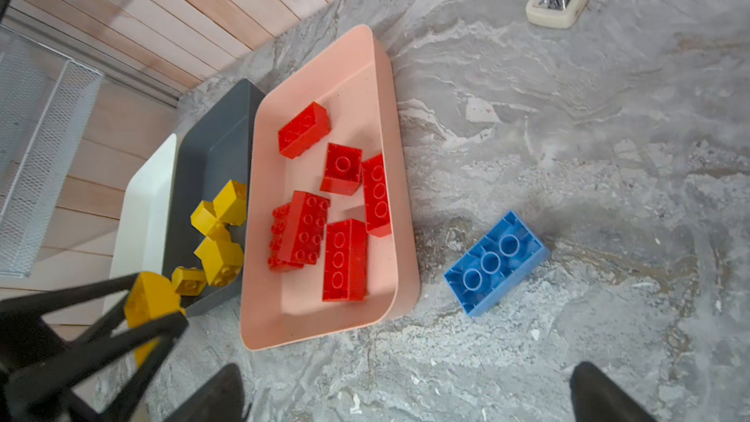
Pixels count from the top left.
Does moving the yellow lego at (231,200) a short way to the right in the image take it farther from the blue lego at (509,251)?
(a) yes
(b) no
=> b
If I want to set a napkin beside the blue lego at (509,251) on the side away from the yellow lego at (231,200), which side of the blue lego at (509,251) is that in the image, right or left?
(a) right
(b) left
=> a
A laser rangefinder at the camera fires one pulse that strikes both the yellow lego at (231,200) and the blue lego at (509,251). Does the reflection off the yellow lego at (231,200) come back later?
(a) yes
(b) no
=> a
